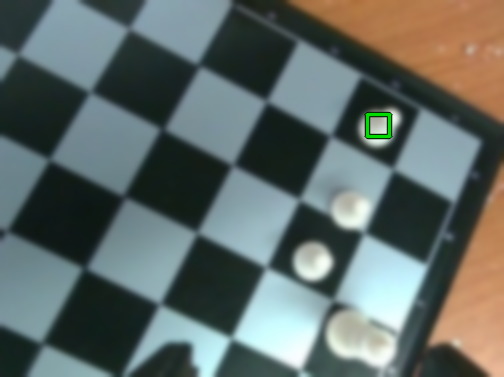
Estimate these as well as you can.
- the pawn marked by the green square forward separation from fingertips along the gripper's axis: 13 cm.
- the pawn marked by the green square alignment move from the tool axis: Right: 3 cm and up: 1 cm.
